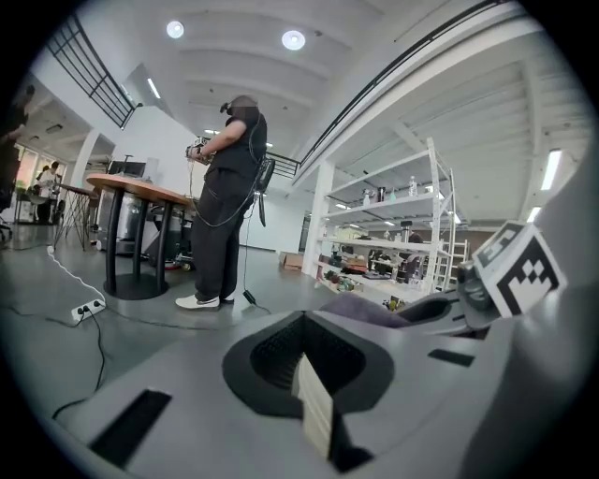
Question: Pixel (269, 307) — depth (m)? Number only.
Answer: 1.115

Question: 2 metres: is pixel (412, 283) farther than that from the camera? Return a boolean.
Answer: False

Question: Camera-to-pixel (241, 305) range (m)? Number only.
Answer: 1.038

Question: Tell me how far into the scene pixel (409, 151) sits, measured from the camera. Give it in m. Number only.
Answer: 1.965

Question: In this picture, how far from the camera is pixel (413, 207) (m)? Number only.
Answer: 1.176

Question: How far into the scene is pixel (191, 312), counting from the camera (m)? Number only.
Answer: 0.737

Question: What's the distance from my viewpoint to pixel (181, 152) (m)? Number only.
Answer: 2.384

